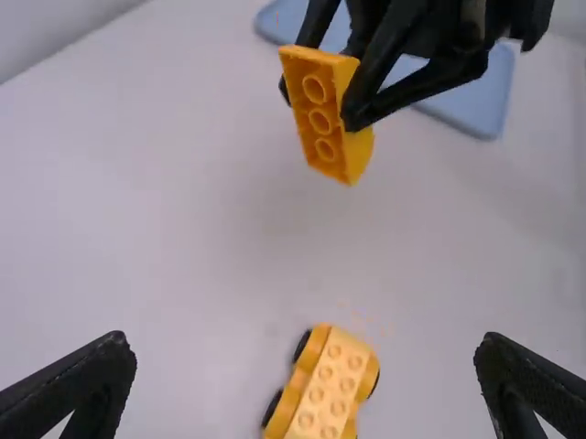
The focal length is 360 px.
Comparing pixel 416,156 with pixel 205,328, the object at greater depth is pixel 416,156.
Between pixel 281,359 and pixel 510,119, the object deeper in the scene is pixel 510,119.
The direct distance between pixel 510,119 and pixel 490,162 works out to 0.117 m.
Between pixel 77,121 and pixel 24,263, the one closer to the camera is pixel 24,263.
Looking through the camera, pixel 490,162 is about 0.456 m away.
